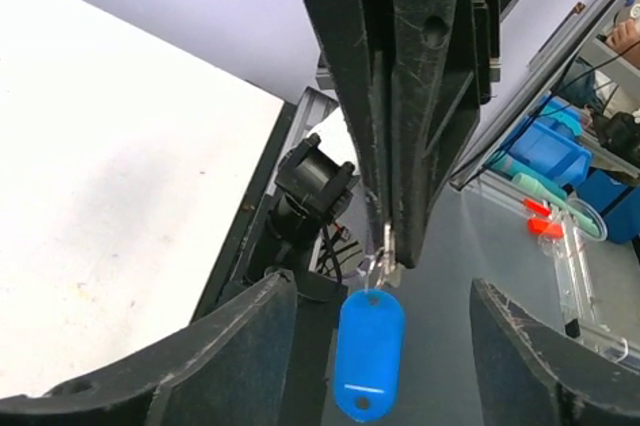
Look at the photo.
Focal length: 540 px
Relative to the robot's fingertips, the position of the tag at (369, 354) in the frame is lower.
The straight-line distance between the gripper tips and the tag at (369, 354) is 4 centimetres.
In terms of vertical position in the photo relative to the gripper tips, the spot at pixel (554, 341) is further down.
